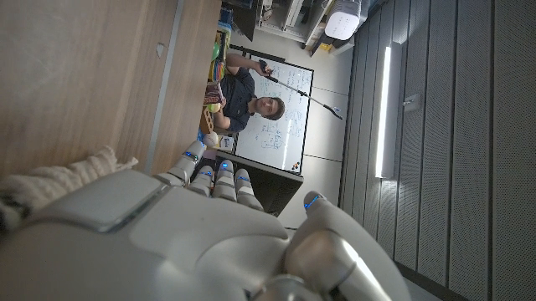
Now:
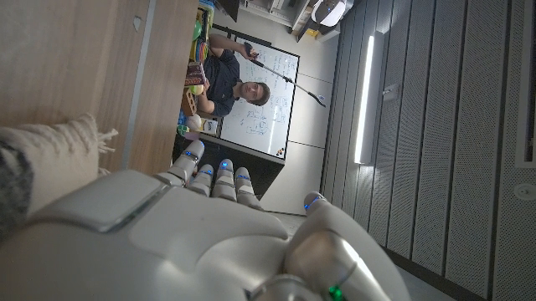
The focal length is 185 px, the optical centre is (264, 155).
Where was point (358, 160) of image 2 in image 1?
[379, 173]
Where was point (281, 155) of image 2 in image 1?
[297, 169]
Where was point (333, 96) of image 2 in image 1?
[349, 108]
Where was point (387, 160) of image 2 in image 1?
[412, 171]
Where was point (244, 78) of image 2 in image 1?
[258, 93]
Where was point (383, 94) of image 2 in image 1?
[403, 104]
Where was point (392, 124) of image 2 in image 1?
[416, 135]
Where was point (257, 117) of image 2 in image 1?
[272, 131]
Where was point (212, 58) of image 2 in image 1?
[228, 76]
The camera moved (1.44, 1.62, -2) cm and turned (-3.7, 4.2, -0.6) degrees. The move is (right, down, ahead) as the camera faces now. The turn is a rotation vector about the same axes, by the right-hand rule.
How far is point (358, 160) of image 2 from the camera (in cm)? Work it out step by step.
Same point in image 1: (379, 173)
Lens distortion: small
Without the rotation = (379, 173) rotated by (3.7, -4.2, 0.6) degrees = (360, 162)
Parallax in x = 360 − 358 = 2 px, too small to triangulate
Depth by eye ≈ 182.1 cm
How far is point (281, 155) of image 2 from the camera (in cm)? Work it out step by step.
Same point in image 1: (297, 169)
Lens distortion: small
Without the rotation = (297, 169) rotated by (3.7, -4.2, 0.6) degrees = (283, 157)
Parallax in x = 283 − 281 = 2 px, too small to triangulate
Depth by eye ≈ 218.6 cm
